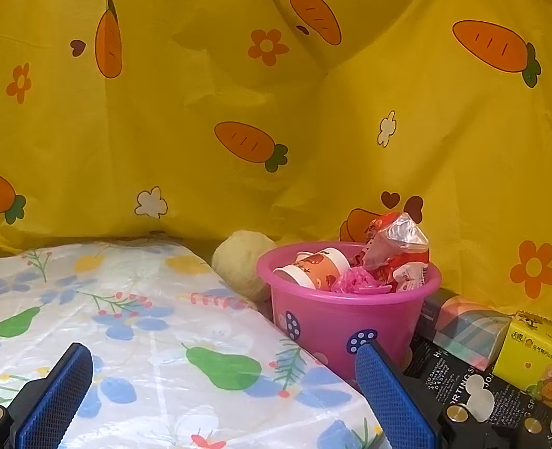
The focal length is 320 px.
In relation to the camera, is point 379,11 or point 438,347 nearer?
point 438,347

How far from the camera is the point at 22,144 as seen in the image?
457 mm

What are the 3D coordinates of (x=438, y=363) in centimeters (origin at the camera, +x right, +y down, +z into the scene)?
(26.2, 20.2, 41.8)

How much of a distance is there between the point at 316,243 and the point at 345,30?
430mm

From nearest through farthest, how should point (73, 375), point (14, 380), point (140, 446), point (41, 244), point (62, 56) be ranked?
point (73, 375)
point (140, 446)
point (14, 380)
point (62, 56)
point (41, 244)

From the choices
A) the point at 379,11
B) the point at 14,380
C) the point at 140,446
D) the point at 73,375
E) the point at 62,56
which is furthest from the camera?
the point at 379,11

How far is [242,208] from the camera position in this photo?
28.25 inches

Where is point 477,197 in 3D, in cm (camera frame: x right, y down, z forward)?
(33.1, -5.2, 44.6)

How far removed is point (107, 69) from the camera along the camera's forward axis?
43.7 cm

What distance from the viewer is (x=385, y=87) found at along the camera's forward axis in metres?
0.559

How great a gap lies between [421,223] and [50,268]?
0.685 meters

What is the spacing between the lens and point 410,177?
1.766ft

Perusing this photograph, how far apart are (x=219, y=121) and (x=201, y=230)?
0.237m

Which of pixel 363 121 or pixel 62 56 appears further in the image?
pixel 363 121

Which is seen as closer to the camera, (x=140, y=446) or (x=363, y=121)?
(x=140, y=446)

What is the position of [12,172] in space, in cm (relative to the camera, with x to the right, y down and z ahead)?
(-51.0, -12.3, 47.0)

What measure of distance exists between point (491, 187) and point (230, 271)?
0.477 meters

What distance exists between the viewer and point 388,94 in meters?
0.554

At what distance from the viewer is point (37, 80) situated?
16.60 inches

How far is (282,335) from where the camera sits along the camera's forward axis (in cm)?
35.6

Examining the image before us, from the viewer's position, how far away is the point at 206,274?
1.680 feet

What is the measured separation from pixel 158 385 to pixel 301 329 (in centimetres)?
16.5

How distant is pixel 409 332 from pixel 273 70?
564 mm
